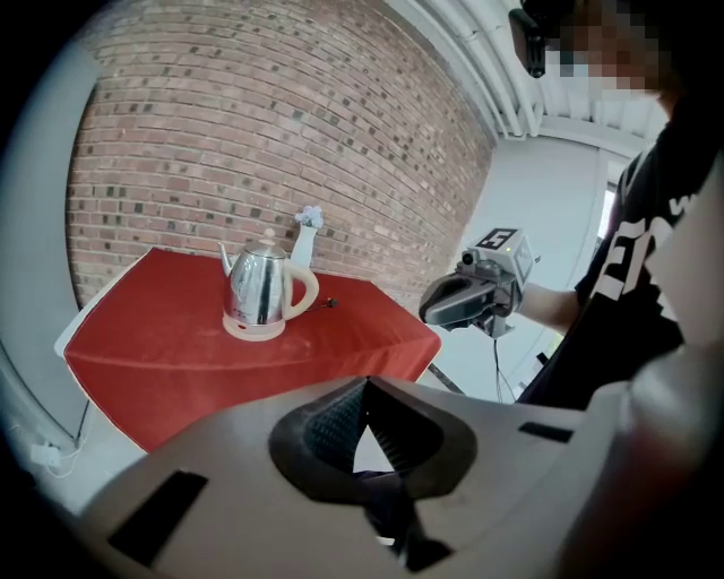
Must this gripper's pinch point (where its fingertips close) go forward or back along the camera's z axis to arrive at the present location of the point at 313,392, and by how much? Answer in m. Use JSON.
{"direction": "back", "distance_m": 0.032}

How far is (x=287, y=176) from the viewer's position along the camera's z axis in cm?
63.9

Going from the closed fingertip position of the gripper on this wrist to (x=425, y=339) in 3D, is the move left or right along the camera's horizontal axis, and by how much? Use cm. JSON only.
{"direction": "right", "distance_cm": 24.9}

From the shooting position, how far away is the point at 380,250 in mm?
1109

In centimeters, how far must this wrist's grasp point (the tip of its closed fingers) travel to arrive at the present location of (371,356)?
40.7

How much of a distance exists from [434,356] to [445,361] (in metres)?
1.011

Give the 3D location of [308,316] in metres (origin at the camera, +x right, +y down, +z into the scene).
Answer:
(-0.176, 0.081, 0.526)

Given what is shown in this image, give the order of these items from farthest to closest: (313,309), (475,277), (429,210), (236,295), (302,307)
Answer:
1. (429,210)
2. (313,309)
3. (302,307)
4. (236,295)
5. (475,277)

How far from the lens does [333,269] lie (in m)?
0.991

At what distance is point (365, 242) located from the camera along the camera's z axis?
1022mm

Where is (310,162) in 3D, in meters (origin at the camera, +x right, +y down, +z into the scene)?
(-0.242, -0.589, 0.655)

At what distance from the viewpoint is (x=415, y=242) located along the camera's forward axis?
124.2 cm

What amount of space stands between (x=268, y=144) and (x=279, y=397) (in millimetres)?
883

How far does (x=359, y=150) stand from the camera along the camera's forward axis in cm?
73.0

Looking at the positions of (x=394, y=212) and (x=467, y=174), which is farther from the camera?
(x=467, y=174)

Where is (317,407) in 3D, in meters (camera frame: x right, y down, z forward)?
(-0.020, 0.050, 0.063)

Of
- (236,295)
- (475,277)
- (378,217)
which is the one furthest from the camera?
(378,217)

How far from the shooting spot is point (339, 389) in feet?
0.288

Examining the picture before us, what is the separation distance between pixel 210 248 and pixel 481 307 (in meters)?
0.944

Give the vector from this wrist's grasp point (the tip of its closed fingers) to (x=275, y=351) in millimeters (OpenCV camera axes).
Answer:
(-206, 83, 237)

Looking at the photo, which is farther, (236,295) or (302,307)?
(302,307)

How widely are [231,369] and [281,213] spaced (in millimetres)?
686

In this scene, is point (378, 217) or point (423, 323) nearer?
point (423, 323)

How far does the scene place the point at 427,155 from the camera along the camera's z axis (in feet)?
3.041

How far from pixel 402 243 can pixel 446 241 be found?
0.557 metres

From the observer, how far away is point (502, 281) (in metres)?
0.185

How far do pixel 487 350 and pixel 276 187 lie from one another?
1.910 m
